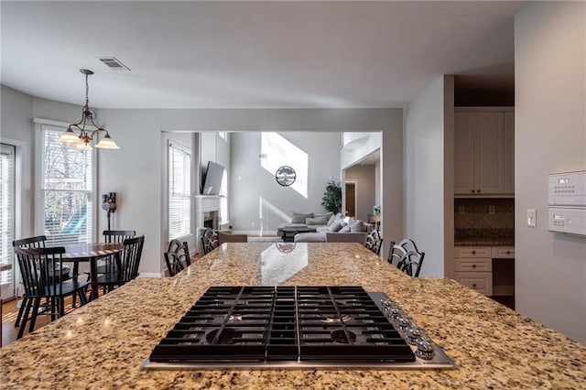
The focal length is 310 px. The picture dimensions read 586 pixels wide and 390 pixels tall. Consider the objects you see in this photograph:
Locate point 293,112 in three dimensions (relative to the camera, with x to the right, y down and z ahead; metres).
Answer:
(0.01, -1.32, 4.91)

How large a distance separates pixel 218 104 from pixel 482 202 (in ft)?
13.1

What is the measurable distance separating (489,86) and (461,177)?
50.5 inches

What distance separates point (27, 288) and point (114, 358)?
2992 millimetres

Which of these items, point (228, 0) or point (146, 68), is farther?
point (146, 68)

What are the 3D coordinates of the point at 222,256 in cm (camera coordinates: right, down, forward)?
(-48, 42, 209)

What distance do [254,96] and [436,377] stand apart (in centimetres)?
414

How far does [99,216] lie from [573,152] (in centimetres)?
578

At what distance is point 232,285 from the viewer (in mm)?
1387

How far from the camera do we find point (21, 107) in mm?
4133

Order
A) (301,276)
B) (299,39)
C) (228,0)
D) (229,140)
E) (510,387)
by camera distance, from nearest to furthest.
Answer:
1. (510,387)
2. (301,276)
3. (228,0)
4. (299,39)
5. (229,140)

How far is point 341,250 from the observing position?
2.32 meters

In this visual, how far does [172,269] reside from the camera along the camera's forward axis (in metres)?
1.98

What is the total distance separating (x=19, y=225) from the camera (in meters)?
4.09

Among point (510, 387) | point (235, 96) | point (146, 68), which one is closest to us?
point (510, 387)

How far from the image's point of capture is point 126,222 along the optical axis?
498cm

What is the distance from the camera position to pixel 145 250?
196 inches

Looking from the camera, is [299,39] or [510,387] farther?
[299,39]

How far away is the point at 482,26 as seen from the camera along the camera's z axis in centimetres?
250

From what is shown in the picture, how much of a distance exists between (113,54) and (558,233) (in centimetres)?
394

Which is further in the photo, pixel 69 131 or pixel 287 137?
pixel 287 137

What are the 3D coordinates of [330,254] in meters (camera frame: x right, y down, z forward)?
(0.27, 0.42, 2.17)

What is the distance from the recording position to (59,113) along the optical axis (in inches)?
181
